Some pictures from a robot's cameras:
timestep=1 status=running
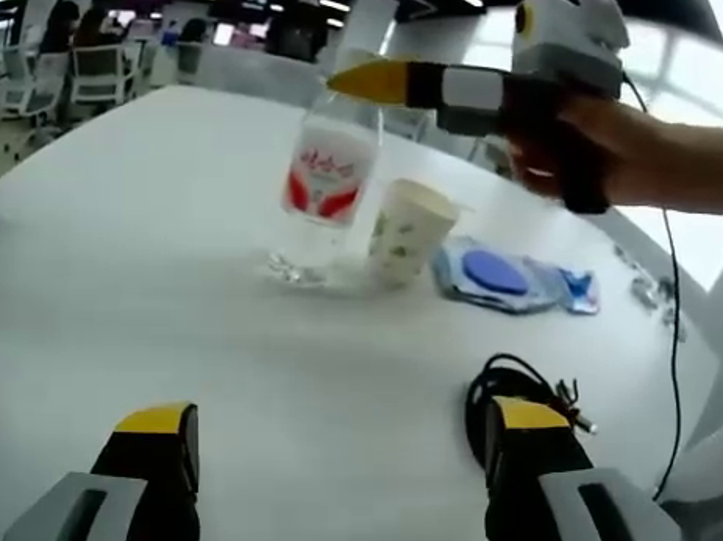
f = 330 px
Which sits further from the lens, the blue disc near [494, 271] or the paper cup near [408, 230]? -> The blue disc.
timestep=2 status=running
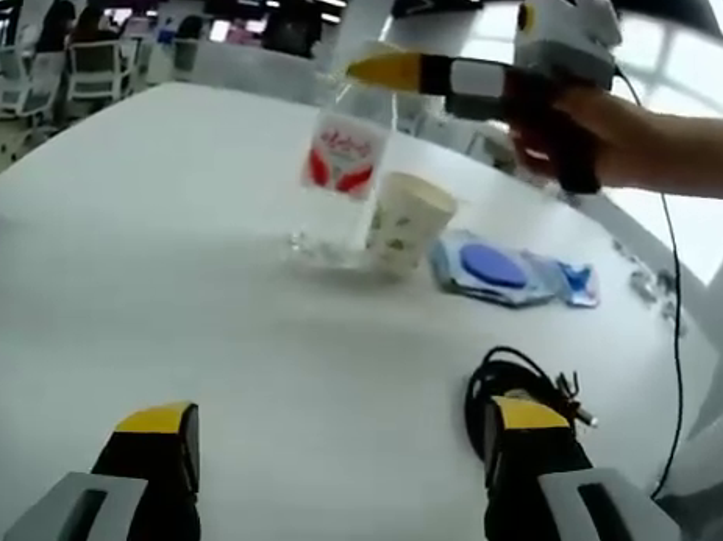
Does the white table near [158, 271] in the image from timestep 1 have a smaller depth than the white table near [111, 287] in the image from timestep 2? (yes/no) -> No.
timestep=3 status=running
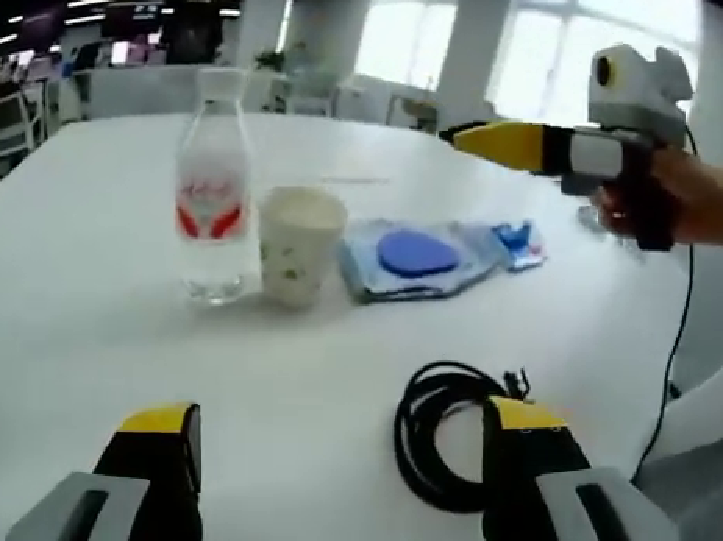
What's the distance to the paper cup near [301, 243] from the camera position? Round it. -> Approx. 23 centimeters.
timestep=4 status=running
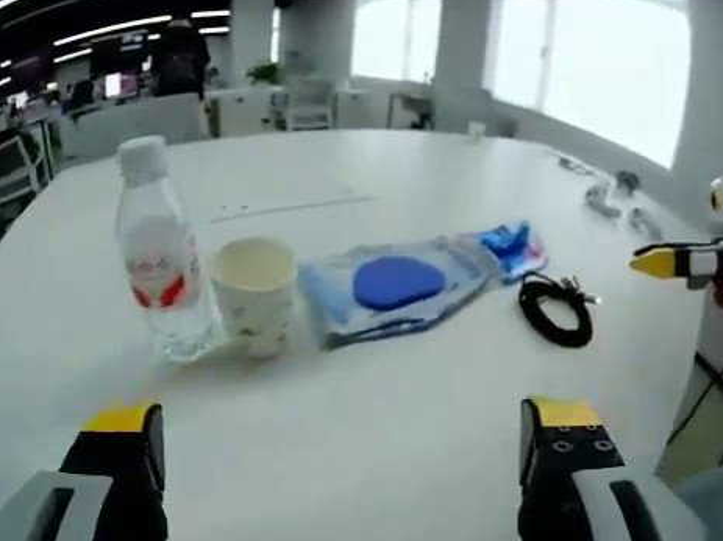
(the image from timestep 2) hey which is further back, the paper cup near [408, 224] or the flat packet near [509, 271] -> The flat packet.
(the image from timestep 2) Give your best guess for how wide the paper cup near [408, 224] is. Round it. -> Approx. 5 centimeters.
